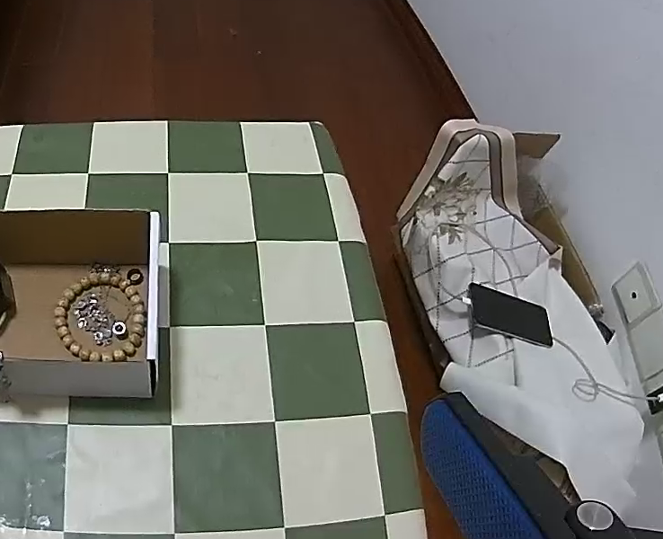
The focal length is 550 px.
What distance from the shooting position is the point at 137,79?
1197 mm

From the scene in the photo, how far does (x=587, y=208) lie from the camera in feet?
3.088

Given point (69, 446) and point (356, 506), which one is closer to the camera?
point (69, 446)

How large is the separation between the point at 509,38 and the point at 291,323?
94.7 centimetres

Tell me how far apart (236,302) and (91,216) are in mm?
137

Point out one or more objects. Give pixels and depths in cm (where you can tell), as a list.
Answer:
- bag [473,239]: 89.1 cm
- wooden bead bracelet [102,317]
- small white cardboard box [33,378]: 33.1 cm
- phone [509,315]: 82.1 cm

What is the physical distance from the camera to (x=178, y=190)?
493 millimetres

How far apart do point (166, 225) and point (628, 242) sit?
75.2 cm

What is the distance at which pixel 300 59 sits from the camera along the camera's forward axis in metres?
1.377

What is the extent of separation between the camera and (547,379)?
29.77 inches

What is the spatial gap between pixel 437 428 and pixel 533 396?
2.205ft

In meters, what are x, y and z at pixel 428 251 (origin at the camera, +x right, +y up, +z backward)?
(0.152, 0.026, -0.860)

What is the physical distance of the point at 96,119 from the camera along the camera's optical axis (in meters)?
1.096

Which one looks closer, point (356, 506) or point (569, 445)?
point (356, 506)

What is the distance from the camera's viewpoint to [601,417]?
2.316 ft

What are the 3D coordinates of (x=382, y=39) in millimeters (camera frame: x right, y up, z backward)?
(173, 659, -1526)

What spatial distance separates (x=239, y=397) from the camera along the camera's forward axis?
0.406 meters

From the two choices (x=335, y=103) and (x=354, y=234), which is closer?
(x=354, y=234)
